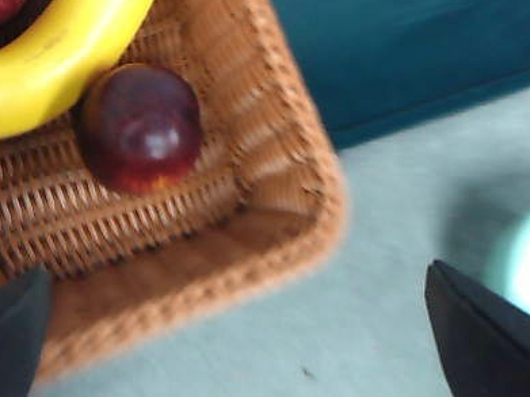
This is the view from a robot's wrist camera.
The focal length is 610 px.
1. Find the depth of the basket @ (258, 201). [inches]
It's roughly 12.8 inches from the lens.
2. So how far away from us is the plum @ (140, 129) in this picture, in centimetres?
27.3 centimetres.
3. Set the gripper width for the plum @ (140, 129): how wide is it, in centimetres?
Something like 5.9 centimetres.
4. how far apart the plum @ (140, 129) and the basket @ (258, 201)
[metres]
I'd say 0.084 metres.
